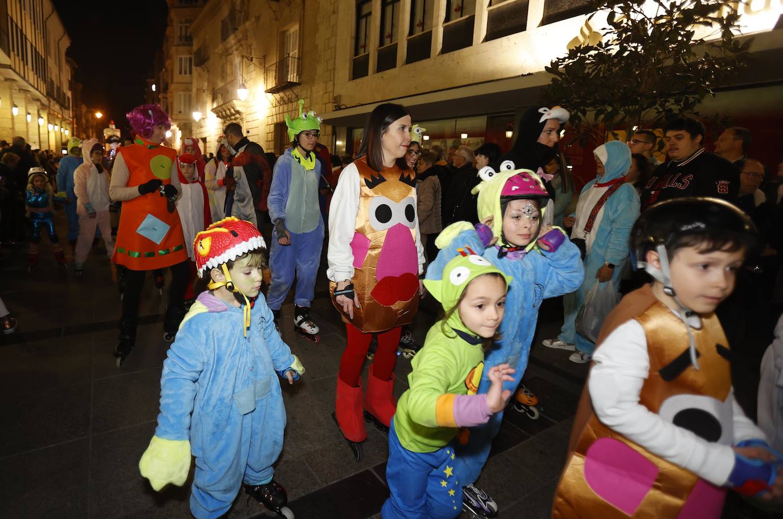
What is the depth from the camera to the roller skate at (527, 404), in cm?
318.4
